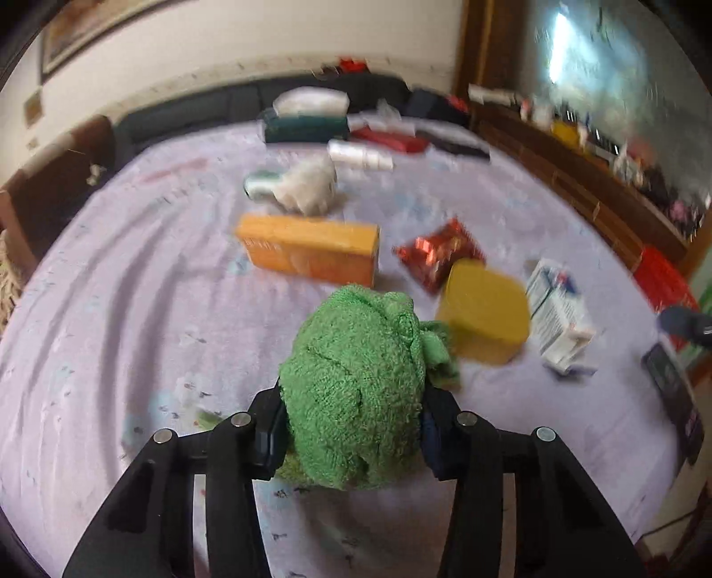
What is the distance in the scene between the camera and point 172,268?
204 mm

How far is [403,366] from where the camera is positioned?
0.08 meters

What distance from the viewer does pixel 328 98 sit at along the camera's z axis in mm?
380

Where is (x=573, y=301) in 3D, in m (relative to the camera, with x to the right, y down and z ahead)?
(0.171, 0.004, 0.163)

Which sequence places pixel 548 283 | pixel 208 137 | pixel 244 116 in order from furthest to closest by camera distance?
1. pixel 244 116
2. pixel 208 137
3. pixel 548 283

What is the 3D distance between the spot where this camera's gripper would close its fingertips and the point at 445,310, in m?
0.07

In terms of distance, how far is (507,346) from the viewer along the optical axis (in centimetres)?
14.7

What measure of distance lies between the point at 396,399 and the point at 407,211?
0.811 ft

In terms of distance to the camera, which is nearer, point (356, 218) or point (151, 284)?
point (151, 284)

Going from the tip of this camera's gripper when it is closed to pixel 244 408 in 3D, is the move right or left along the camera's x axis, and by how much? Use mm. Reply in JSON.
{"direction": "left", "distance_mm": 62}

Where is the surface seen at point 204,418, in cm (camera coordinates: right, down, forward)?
(-8.5, 7.0, 12.8)

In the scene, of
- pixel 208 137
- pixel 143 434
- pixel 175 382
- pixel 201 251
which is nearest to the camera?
pixel 143 434

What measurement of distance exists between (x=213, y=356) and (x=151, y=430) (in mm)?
66

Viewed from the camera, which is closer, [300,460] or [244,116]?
[300,460]

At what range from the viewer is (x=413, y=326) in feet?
0.33

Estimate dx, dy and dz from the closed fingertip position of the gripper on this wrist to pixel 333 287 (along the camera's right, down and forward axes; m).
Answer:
(-0.015, -0.041, 0.071)

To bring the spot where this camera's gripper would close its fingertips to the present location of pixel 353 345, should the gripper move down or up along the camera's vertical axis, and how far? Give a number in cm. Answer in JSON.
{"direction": "up", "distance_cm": 1.9}

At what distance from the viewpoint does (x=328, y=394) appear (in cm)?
7.5

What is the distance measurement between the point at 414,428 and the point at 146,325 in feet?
0.64

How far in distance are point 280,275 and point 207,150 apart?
1.324 feet

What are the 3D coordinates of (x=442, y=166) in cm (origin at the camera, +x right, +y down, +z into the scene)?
(14.3, -21.0, 39.3)

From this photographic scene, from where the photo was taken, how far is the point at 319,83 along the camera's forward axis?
1.12 meters

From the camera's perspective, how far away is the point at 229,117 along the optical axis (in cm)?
109.7

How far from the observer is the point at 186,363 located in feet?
0.49

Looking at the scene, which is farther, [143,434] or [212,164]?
[212,164]

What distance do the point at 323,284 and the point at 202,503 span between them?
0.17 m

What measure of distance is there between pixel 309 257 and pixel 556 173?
931 millimetres
